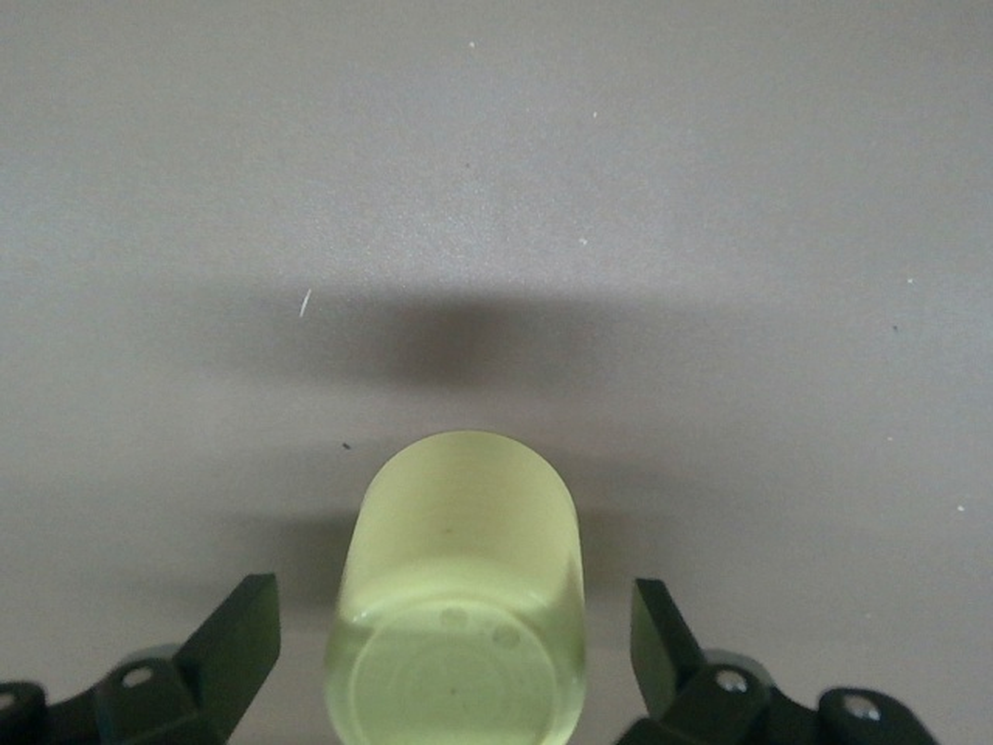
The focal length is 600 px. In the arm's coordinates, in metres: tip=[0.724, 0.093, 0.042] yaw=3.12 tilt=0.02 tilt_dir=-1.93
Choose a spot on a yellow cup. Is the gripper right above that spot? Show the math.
Yellow cup: pixel (456, 620)
Spot straight below the gripper: (460, 593)
Gap right in the picture ~ 0.001 m
Gap up in the picture ~ 0.014 m (as if seen from straight overhead; perspective puts the point's pixel below the landing spot)
Picture right, in the arm's axes = (cos(yaw), sin(yaw)) = (cos(3.12), sin(3.12)) = (-1.000, 0.022)
Picture up, in the arm's axes = (-sin(yaw), cos(yaw)) = (-0.022, -1.000)
Move = gap right * picture right + gap up * picture up = 0.001 * (-1.000, 0.022) + 0.014 * (-0.022, -1.000) = (-0.001, -0.014) m
Target = tip + move = (0.724, 0.093) + (-0.001, -0.014) = (0.723, 0.079) m
Length of the move = sqrt((-0.001)**2 + (-0.014)**2) = 0.014 m
Lined up (within 0.02 m)? 0.014 < 0.02, so yes
